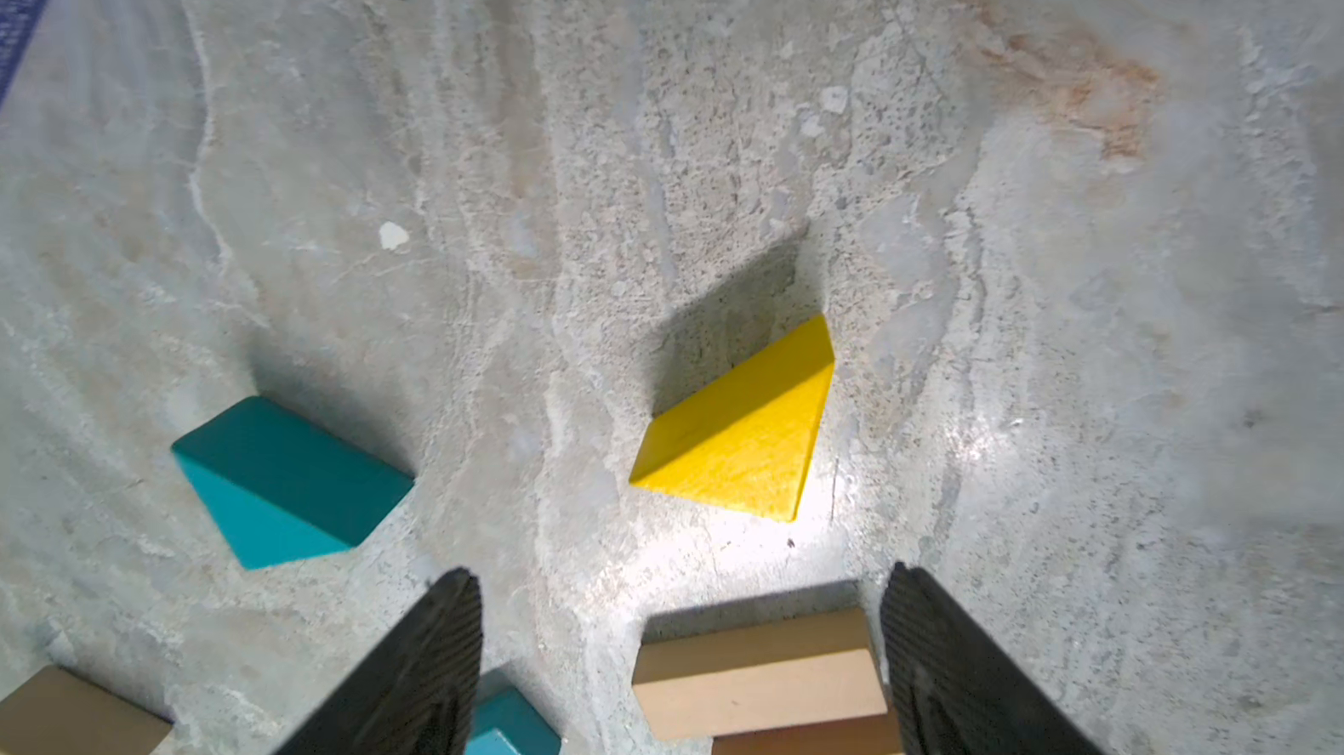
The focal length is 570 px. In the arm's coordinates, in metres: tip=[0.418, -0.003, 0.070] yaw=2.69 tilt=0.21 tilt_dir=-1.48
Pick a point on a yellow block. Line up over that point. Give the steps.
Yellow block: pixel (728, 446)
Spot straight below the gripper: (701, 482)
Offset right in the picture ≈ 0.007 m
Offset up in the picture ≈ 0.009 m
Picture right, in the arm's axes = (cos(yaw), sin(yaw)) = (cos(2.69), sin(2.69)) = (-0.900, 0.436)
Picture up, in the arm's axes = (-sin(yaw), cos(yaw)) = (-0.436, -0.900)
Move = offset right × picture right + offset up × picture up = 0.007 × (-0.900, 0.436) + 0.009 × (-0.436, -0.900) = (-0.010, -0.005) m
Target = tip + move = (0.418, -0.003) + (-0.010, -0.005) = (0.408, -0.008) m
Length of the move = √((-0.010)² + (-0.005)²) = 0.011 m
Lined up before the move (within 0.02 m)? 0.011 < 0.02, so yes
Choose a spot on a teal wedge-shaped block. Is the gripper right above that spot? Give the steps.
Teal wedge-shaped block: pixel (298, 492)
Spot straight below the gripper: (701, 482)
Offset right in the picture ≈ -0.114 m
Offset up in the picture ≈ -0.019 m
Picture right, in the arm's axes = (cos(yaw), sin(yaw)) = (cos(2.69), sin(2.69)) = (-0.900, 0.436)
Picture up, in the arm's axes = (-sin(yaw), cos(yaw)) = (-0.436, -0.900)
Move = offset right × picture right + offset up × picture up = -0.114 × (-0.900, 0.436) + (-0.019) × (-0.436, -0.900) = (0.111, -0.033) m
Target = tip + move = (0.418, -0.003) + (0.111, -0.033) = (0.529, -0.036) m
Length of the move = √(0.111² + (-0.033)²) = 0.116 m
Lined up (within 0.02 m)? 0.116 ≥ 0.02, so no
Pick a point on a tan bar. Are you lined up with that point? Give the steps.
Tan bar: pixel (785, 673)
Spot straight below the gripper: (701, 482)
Offset right in the picture ≈ 0.026 m
Offset up in the picture ≈ -0.074 m
Picture right, in the arm's axes = (cos(yaw), sin(yaw)) = (cos(2.69), sin(2.69)) = (-0.900, 0.436)
Picture up, in the arm's axes = (-sin(yaw), cos(yaw)) = (-0.436, -0.900)
Move = offset right × picture right + offset up × picture up = 0.026 × (-0.900, 0.436) + (-0.074) × (-0.436, -0.900) = (0.009, 0.078) m
Target = tip + move = (0.418, -0.003) + (0.009, 0.078) = (0.427, 0.075) m
Length of the move = √(0.009² + 0.078²) = 0.079 m
Lined up (within 0.02 m)? 0.079 ≥ 0.02, so no
